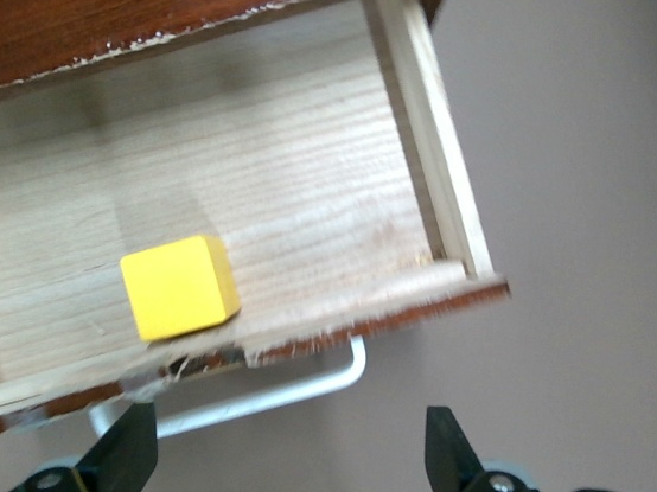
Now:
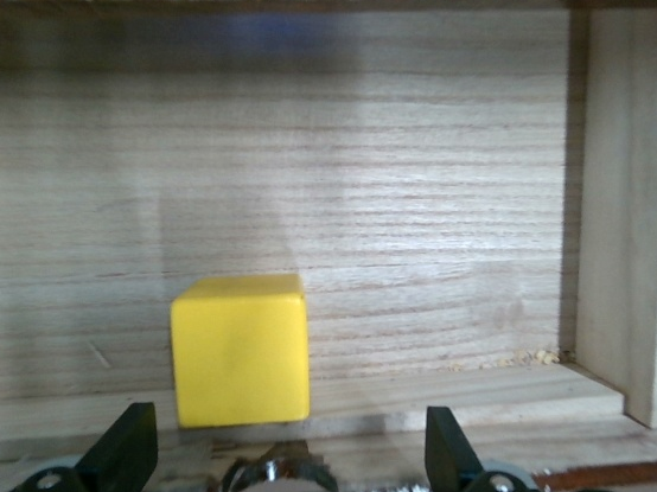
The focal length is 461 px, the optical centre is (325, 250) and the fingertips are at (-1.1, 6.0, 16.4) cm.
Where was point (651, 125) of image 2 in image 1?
[414, 68]
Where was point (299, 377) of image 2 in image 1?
[212, 291]
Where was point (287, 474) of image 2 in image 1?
[220, 363]
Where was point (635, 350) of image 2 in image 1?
[457, 225]
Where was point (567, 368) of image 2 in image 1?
[437, 262]
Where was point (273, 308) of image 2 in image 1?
[185, 247]
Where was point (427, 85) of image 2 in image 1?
[277, 87]
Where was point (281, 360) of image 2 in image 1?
[199, 282]
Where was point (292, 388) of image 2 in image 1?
[210, 301]
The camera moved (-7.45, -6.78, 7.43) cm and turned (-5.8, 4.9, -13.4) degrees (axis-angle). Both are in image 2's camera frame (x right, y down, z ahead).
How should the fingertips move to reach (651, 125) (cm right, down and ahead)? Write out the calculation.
In image 1: (414, 68)
Lens distortion: small
With the camera's turn undone = (414, 68) rotated by (5.8, -4.9, 13.4) degrees = (423, 38)
Parallax in x = 423 - 651 = -228 px
Pixels from centre = 423 - 325 = 98 px
Depth = (focal length × move right - pixels from centre × move ahead) / parallax = (461 × (-7.45) - 98 × 7.43) / (-228) = (-3434.45 - 728.14) / (-228) = -4162.59 / (-228) = 18.3 cm
Right of the camera ≈ 13.2 cm
Down from the camera ≈ -5.0 cm
Offset = (right, down, depth) - fingertips = (13.2, -5.0, 18.3) - (-1.1, 6.0, 16.4) = (14.3, -11.0, 1.9) cm
Between the fingers? no
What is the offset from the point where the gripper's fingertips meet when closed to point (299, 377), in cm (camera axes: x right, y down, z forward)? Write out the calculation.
In image 1: (212, 291)
Lens distortion: small
With the camera's turn undone = (212, 291) rotated by (5.8, -4.9, 13.4) degrees = (168, 212)
Parallax in y = 212 - 377 = -165 px
Pixels from centre = 212 - 250 = -38 px
Depth = (focal length × move down - pixels from centre × move ahead) / parallax = (461 × (-6.78) - (-38) × 7.43) / (-165) = (-3125.58 - (-282.34)) / (-165) = -2843.24 / (-165) = 17.2 cm
Right of the camera = (x - centre x) × depth / focal length = (299 - 325) × 17.2 / 461 = -1.0 cm
Down from the camera = (y - centre y) × depth / focal length = (377 - 250) × 17.2 / 461 = 4.7 cm
Offset = (right, down, depth) - fingertips = (-1.0, 4.7, 17.2) - (-1.1, 6.0, 16.4) = (0.1, -1.3, 0.8) cm
Between the fingers? maybe
